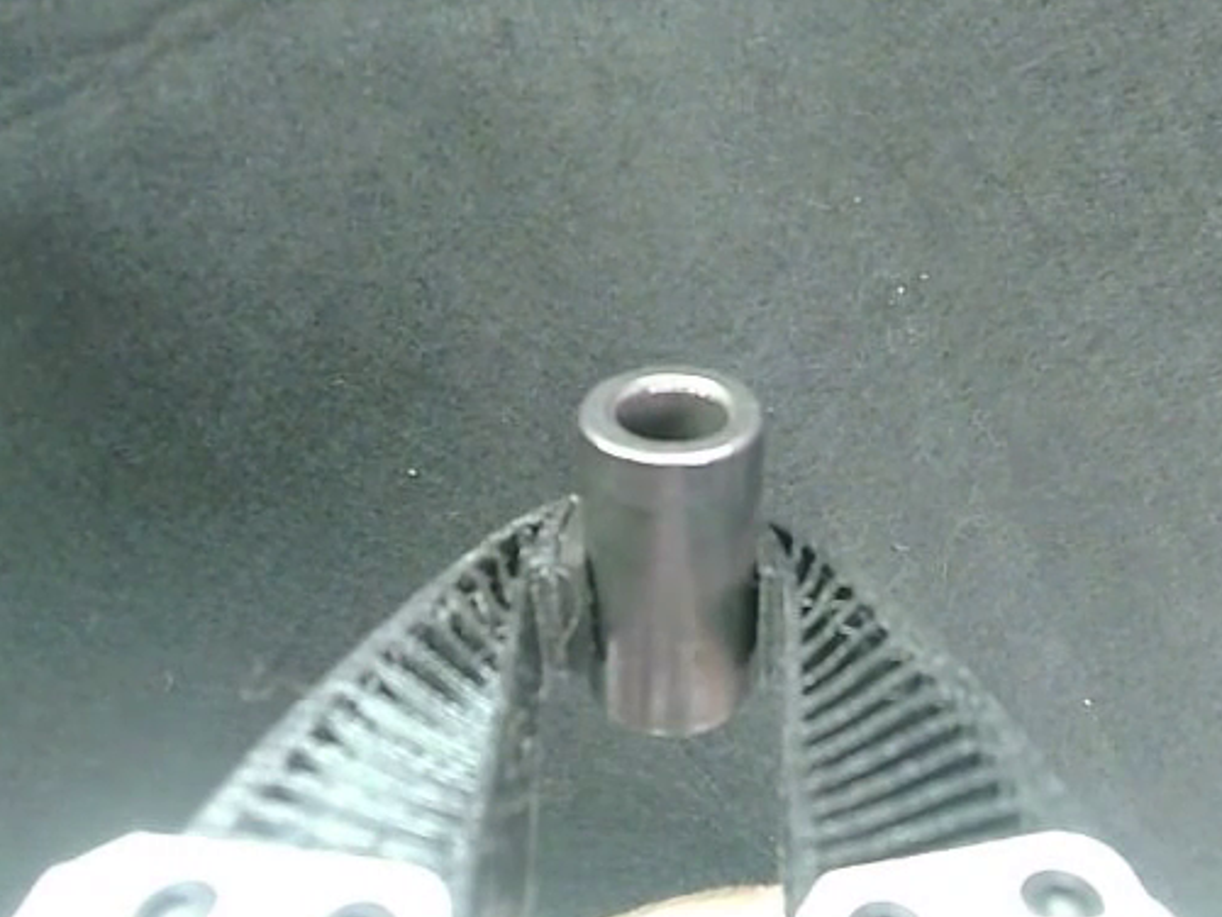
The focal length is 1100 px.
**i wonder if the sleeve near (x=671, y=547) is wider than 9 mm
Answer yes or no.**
Yes

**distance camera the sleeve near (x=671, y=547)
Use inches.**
4.7 in

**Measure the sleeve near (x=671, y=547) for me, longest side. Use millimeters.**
43 mm

